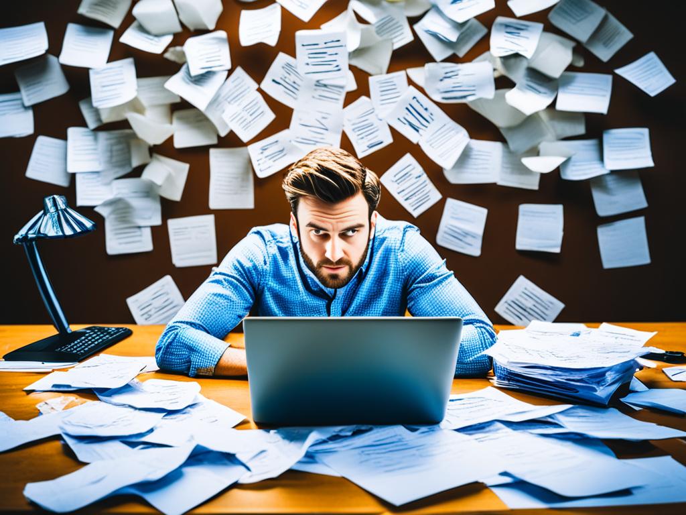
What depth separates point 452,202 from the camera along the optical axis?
1.89 metres

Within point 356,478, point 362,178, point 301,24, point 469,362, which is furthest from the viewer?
point 301,24

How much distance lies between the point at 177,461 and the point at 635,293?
5.92ft

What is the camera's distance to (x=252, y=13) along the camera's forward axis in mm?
1815

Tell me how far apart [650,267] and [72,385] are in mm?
1929

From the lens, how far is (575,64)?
182cm

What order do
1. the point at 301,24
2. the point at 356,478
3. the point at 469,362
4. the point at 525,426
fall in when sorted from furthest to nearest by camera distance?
the point at 301,24
the point at 469,362
the point at 525,426
the point at 356,478

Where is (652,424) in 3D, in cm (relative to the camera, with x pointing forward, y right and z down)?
(87, 52, 28)

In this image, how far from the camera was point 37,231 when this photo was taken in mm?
1307

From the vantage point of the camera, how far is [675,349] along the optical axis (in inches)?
51.8

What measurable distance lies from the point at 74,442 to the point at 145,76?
55.9 inches

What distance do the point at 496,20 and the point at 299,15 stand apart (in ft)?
2.26

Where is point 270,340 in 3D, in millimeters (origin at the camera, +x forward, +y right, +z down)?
(776, -108, 125)

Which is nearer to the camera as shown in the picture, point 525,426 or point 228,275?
point 525,426

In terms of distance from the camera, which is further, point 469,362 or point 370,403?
point 469,362

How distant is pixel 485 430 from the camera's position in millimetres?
855

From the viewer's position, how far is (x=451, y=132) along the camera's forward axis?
1.85m

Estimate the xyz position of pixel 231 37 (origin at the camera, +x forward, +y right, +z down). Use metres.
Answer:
(1.83, -0.39, -0.78)

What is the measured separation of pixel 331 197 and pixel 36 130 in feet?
4.13

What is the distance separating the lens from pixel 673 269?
6.33ft

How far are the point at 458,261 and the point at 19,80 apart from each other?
1.71m

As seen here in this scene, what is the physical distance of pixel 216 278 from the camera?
1395 millimetres
